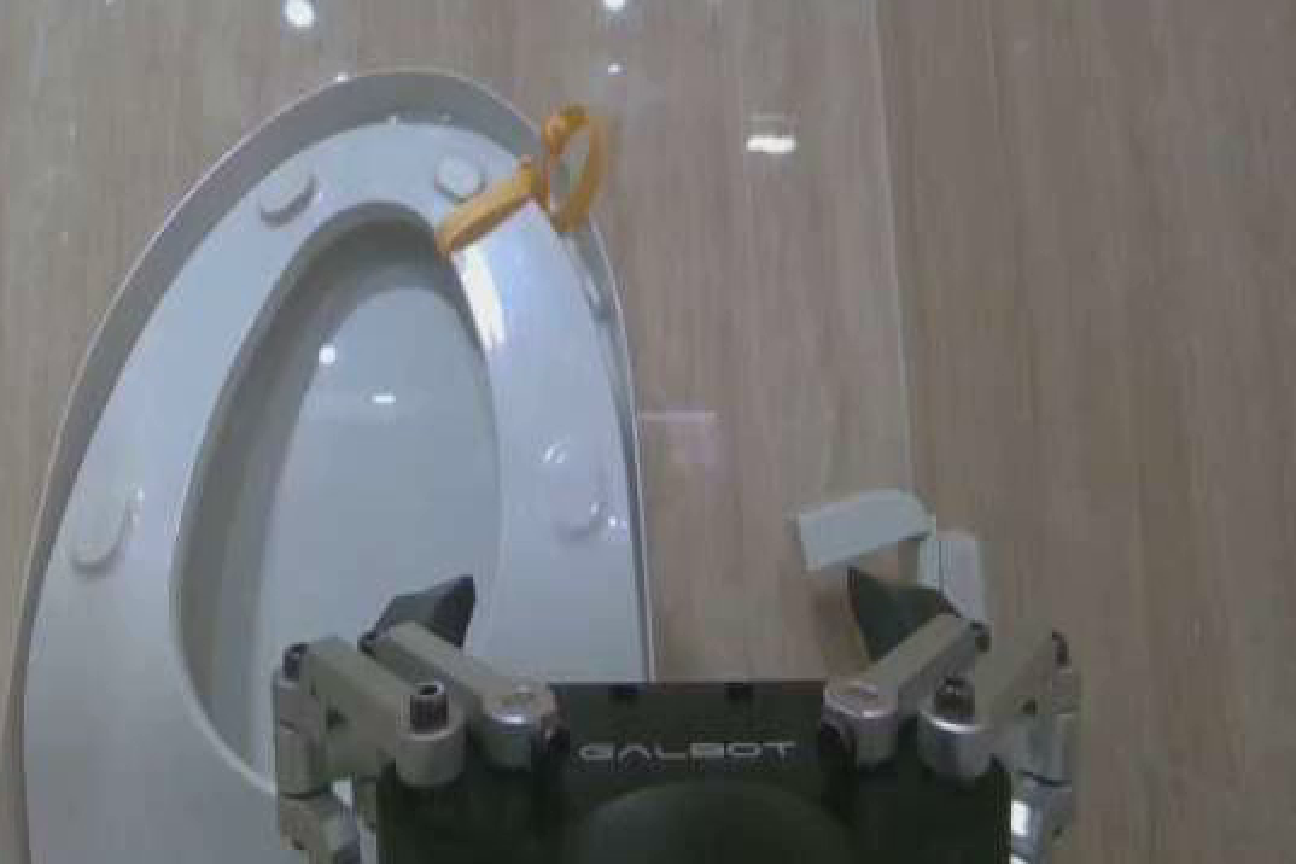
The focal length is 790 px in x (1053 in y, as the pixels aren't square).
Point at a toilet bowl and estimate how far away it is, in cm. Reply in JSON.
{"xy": [329, 418], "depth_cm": 56.8}
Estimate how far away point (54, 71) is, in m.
0.89
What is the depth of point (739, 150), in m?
0.87
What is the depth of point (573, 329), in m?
0.52
